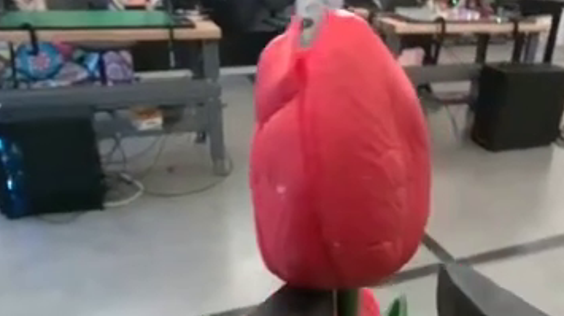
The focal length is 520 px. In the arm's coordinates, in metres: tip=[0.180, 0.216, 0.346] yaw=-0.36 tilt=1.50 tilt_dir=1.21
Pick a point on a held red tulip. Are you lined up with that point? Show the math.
Held red tulip: pixel (340, 154)
Spot straight below the gripper: (392, 287)
Error right in the image ≈ -0.012 m
Error up in the image ≈ -0.013 m, after correcting for the viewing angle (in raw pixels, the point is above the landing spot)
Image right, in the arm's axes = (cos(yaw), sin(yaw)) = (cos(-0.36), sin(-0.36)) = (0.936, -0.352)
Image up, in the arm's axes = (-sin(yaw), cos(yaw)) = (0.352, 0.936)
Move = error right × image right + error up × image up = -0.012 × (0.936, -0.352) + (-0.013) × (0.352, 0.936) = (-0.016, -0.008) m
New position = tip + move = (0.180, 0.216) + (-0.016, -0.008) = (0.164, 0.208) m
Distance to move = √((-0.016)² + (-0.008)²) = 0.018 m
Lined up (within 0.02 m)? 0.018 < 0.02, so yes
